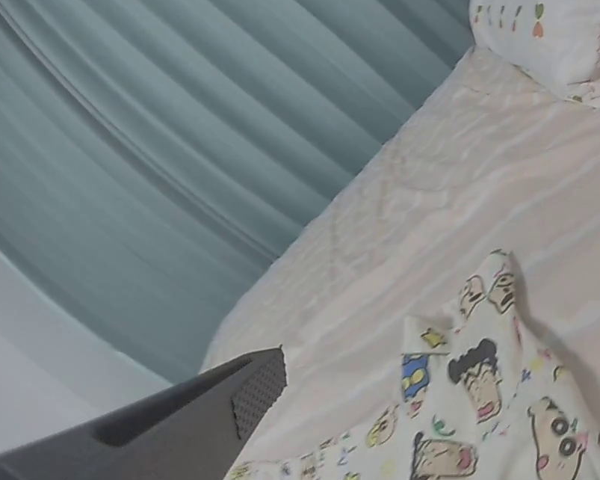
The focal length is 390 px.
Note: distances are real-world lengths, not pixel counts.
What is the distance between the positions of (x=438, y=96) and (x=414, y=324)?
0.748m

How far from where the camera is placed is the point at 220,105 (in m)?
1.588

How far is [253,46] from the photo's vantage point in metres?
1.414

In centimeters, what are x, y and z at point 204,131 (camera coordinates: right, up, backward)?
(-42.2, 44.0, -167.4)

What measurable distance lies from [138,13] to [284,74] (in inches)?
26.94

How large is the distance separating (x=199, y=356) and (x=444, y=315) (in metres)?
2.451

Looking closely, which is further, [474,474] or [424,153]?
[424,153]

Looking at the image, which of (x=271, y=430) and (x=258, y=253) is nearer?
(x=271, y=430)

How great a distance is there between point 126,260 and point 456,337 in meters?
2.243

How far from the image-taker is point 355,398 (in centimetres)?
44.3

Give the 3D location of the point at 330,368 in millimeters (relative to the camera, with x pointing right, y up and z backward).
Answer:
(36, -179, -551)

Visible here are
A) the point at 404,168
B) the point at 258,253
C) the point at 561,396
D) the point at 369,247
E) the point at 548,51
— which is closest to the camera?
the point at 561,396

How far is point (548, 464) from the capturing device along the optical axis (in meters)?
0.170

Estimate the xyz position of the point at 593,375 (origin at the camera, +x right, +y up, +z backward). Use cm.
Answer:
(16.7, -9.3, -18.7)

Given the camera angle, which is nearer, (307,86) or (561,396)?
(561,396)

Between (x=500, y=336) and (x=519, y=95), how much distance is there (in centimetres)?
40.8

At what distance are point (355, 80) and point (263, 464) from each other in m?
1.258

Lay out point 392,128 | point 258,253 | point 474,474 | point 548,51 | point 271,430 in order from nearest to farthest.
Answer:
point 474,474
point 548,51
point 271,430
point 392,128
point 258,253

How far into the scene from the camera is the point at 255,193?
5.842ft

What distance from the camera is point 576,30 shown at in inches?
11.99

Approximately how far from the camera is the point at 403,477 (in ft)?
0.925

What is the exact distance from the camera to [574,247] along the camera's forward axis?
25.3 cm

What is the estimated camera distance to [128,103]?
1.703 meters
